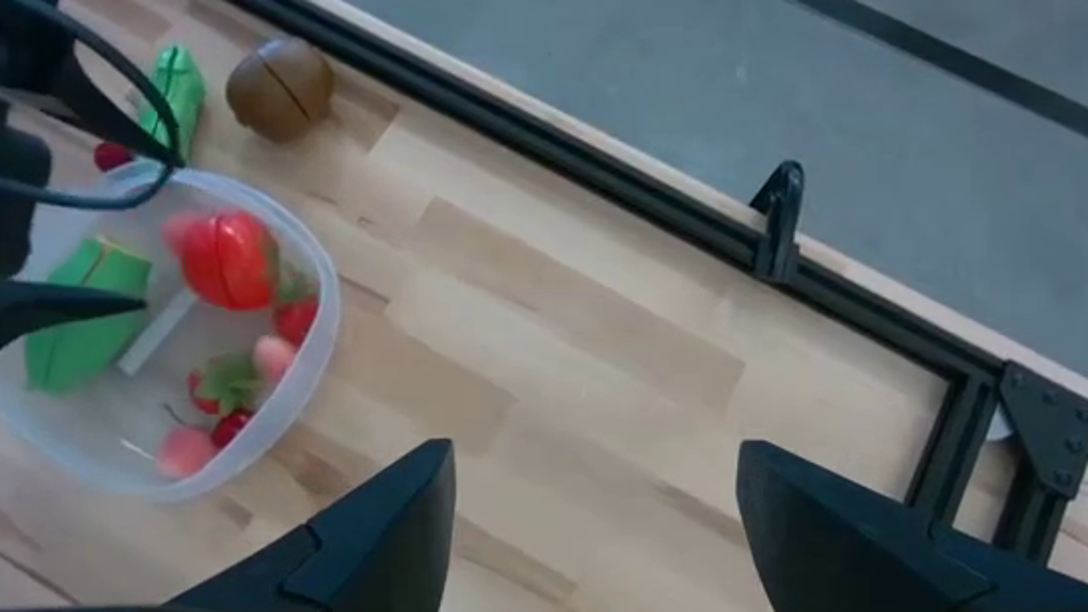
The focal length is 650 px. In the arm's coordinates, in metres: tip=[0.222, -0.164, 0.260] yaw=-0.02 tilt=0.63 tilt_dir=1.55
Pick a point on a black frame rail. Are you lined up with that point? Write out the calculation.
Black frame rail: pixel (1055, 417)
Spot straight below the gripper: (572, 519)
Error right in the picture ≈ 0.274 m
Error up in the picture ≈ 0.056 m
Picture right, in the arm's axes = (cos(yaw), sin(yaw)) = (cos(-0.02), sin(-0.02)) = (1.000, -0.020)
Picture up, in the arm's axes = (-sin(yaw), cos(yaw)) = (0.020, 1.000)
Move = error right * picture right + error up * picture up = 0.274 * (1.000, -0.020) + 0.056 * (0.020, 1.000) = (0.275, 0.051) m
Goal = tip + move = (0.222, -0.164) + (0.275, 0.051) = (0.497, -0.113) m
Length of the move = sqrt(0.275^2 + 0.051^2) = 0.280 m
Lined up (within 0.02 m)? 0.280 >= 0.02, so no
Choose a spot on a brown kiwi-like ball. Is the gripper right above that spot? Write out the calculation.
Brown kiwi-like ball: pixel (279, 88)
Spot straight below the gripper: (572, 519)
Error right in the picture ≈ -0.176 m
Error up in the picture ≈ 0.246 m
Picture right, in the arm's axes = (cos(yaw), sin(yaw)) = (cos(-0.02), sin(-0.02)) = (1.000, -0.020)
Picture up, in the arm's axes = (-sin(yaw), cos(yaw)) = (0.020, 1.000)
Move = error right * picture right + error up * picture up = -0.176 * (1.000, -0.020) + 0.246 * (0.020, 1.000) = (-0.171, 0.250) m
Goal = tip + move = (0.222, -0.164) + (-0.171, 0.250) = (0.051, 0.086) m
Length of the move = sqrt((-0.171)^2 + 0.250^2) = 0.303 m
Lined up (within 0.02 m)? 0.303 >= 0.02, so no
